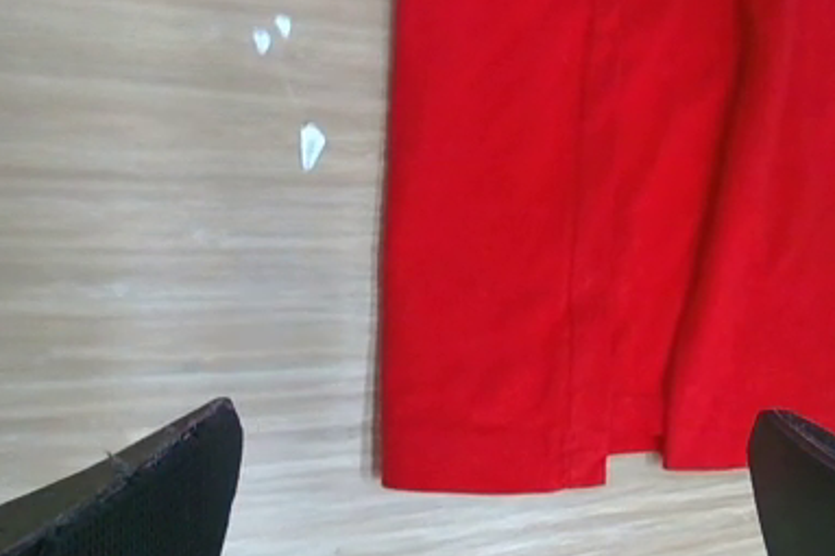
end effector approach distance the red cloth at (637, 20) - 26.2cm
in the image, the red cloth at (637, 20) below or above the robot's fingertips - above
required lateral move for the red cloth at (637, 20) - right
